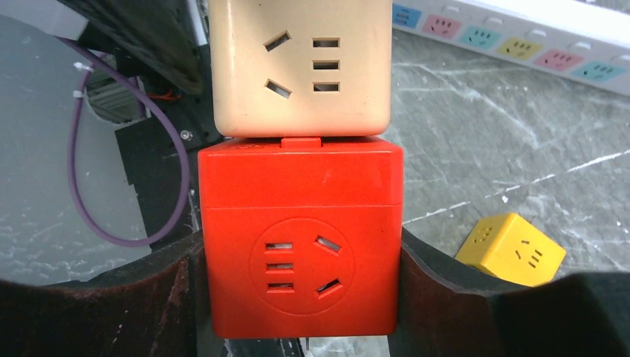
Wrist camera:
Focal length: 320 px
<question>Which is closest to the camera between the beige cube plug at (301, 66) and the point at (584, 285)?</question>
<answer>The point at (584, 285), I think.</answer>
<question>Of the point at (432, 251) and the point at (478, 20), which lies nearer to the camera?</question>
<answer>It's the point at (432, 251).</answer>
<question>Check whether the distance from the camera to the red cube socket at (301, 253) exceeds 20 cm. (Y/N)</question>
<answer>N.</answer>
